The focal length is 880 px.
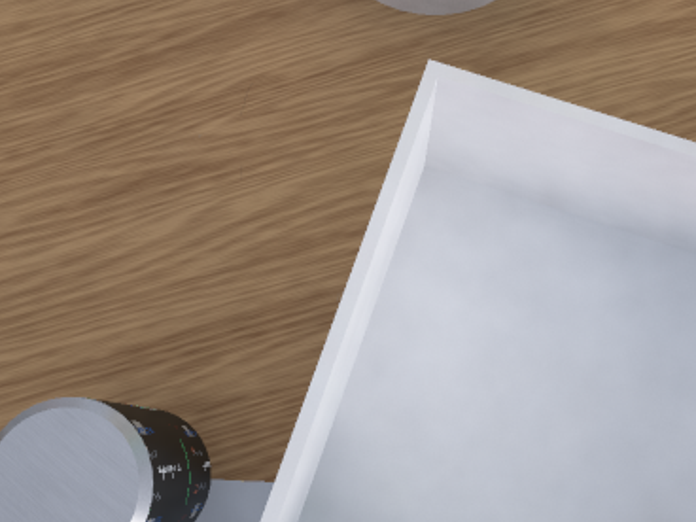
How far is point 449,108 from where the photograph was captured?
381mm

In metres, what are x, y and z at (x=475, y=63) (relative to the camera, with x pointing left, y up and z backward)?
(-0.070, 0.109, -0.483)

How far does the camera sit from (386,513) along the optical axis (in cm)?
43.3

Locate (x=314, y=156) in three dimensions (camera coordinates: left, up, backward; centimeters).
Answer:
(1.8, 5.7, -47.5)

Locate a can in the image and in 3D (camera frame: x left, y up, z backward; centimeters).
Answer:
(89, 487), at (9.4, -8.2, -32.4)

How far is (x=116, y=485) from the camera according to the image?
0.323 m

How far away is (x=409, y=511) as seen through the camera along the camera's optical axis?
433 millimetres

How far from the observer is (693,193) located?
0.378 meters

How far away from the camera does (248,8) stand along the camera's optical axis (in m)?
0.495

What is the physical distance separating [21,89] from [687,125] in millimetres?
366

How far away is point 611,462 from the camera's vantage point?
0.434 m

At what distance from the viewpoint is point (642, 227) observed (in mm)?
442
